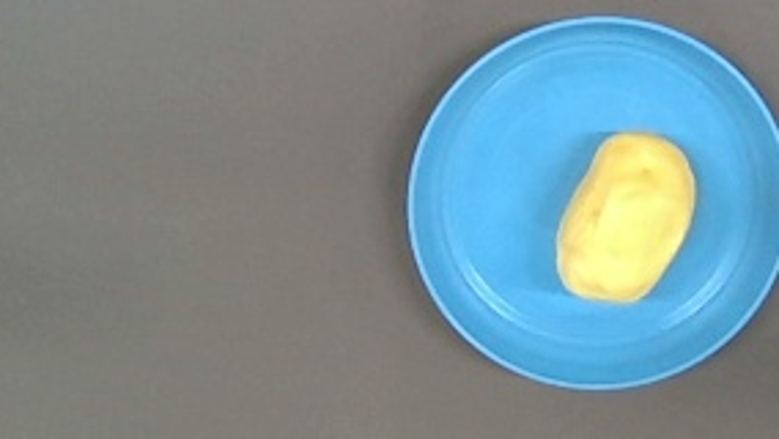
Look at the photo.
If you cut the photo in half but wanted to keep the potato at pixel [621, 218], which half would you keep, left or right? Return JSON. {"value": "right"}
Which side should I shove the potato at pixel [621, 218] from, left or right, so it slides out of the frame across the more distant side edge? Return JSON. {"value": "right"}
